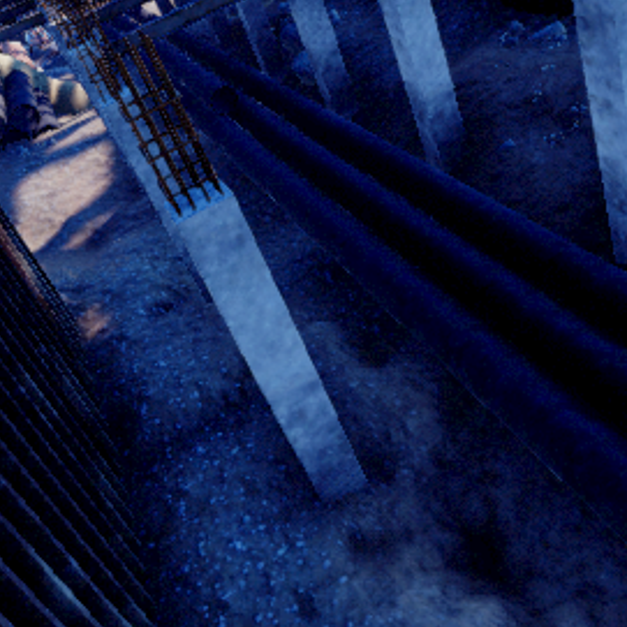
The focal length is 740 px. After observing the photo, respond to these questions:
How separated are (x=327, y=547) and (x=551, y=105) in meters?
8.65

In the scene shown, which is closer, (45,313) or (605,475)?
(605,475)

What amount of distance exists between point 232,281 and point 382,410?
13.2 feet

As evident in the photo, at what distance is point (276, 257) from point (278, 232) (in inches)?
62.6

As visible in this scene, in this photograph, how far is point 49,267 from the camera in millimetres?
17944

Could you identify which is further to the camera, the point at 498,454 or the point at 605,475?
the point at 498,454

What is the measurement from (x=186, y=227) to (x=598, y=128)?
522cm

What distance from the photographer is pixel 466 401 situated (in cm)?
1062

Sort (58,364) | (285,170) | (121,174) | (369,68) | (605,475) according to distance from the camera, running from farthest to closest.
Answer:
(121,174) > (369,68) > (285,170) > (58,364) > (605,475)

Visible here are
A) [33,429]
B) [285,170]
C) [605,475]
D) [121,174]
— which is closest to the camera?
[605,475]

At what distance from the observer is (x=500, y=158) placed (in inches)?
510

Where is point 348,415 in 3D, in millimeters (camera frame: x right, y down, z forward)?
(458, 1346, 10291)

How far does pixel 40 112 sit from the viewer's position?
2587 cm

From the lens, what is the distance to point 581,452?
22.6ft

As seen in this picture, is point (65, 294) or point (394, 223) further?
point (65, 294)

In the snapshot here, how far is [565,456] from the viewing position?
23.0ft

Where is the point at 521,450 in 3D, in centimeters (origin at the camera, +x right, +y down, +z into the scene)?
(257, 165, 943)

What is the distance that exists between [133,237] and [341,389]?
26.7 feet

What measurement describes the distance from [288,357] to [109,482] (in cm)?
381

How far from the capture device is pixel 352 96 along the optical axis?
58.0 ft

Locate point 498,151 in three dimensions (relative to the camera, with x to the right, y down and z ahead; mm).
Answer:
(3283, -2938, 13106)

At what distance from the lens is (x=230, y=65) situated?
20.5 metres

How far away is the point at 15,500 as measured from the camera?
6292 millimetres
